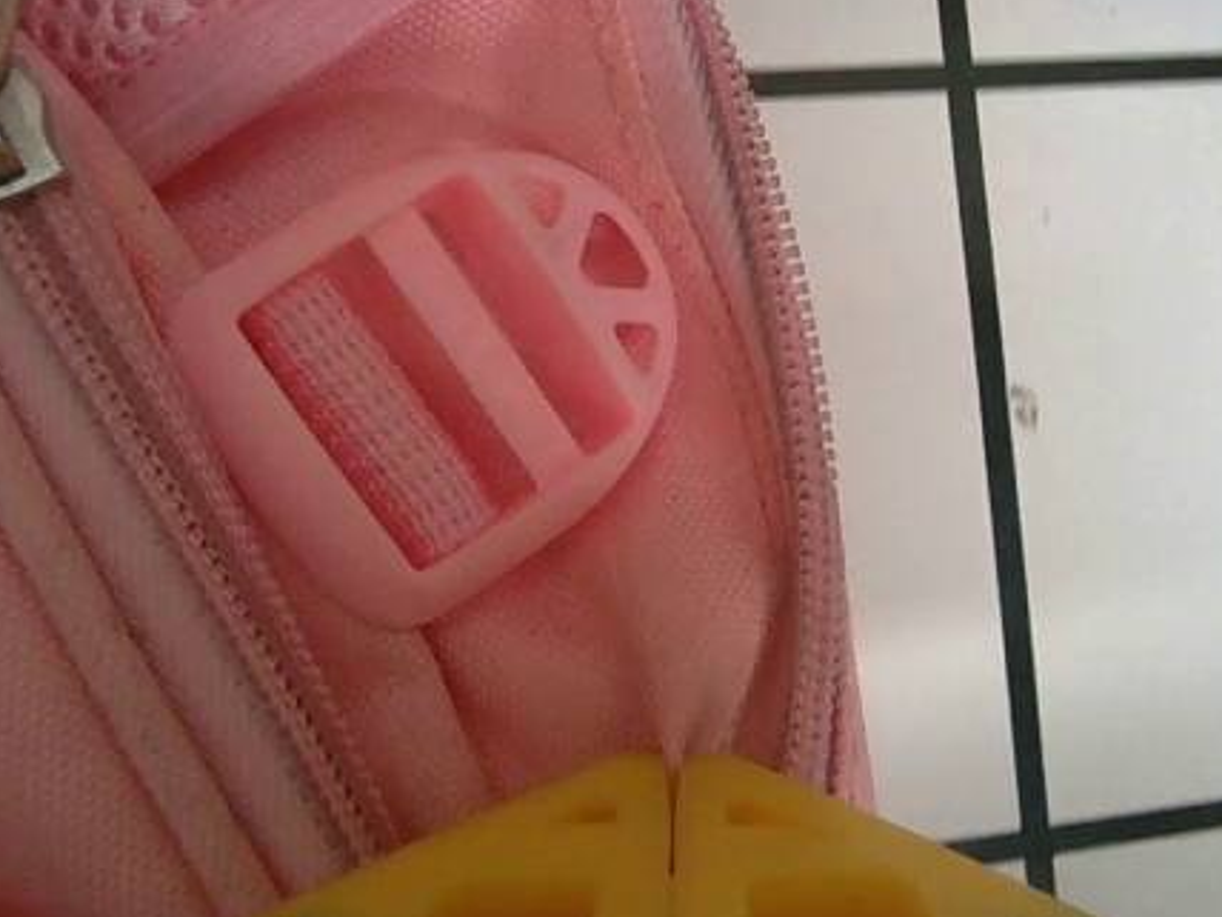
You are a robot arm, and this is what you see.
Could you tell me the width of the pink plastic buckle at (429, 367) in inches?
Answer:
Approximately 1.8 inches
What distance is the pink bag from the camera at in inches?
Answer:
Approximately 4.1 inches
